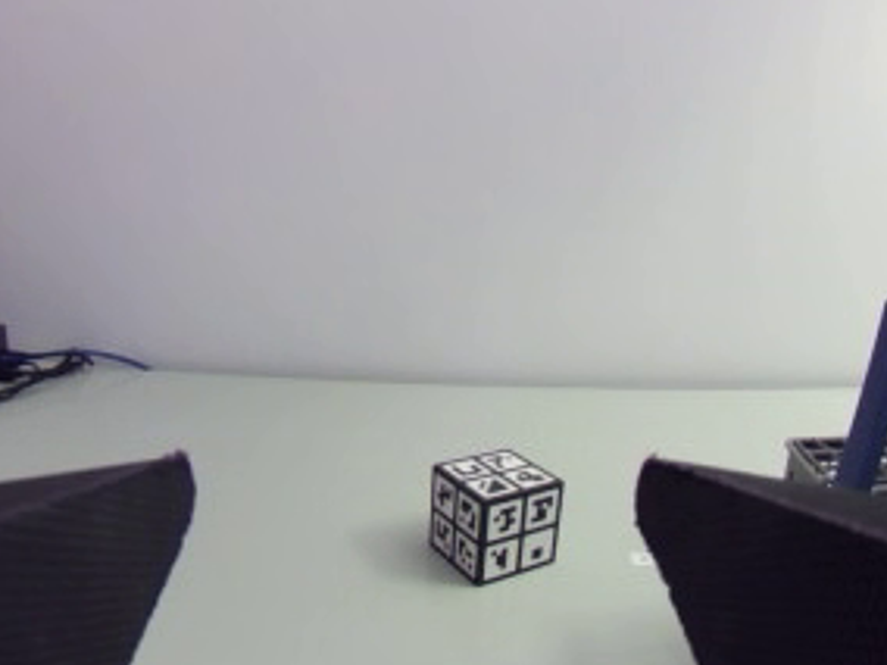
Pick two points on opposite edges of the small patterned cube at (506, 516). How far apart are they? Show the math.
Real size ≈ 7.9 cm
Edge pixels: (432, 516), (557, 516)
Apparent size = 557 − 432 = 125 px
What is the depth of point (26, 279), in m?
0.821
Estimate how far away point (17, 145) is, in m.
0.785
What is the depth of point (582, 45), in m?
0.741
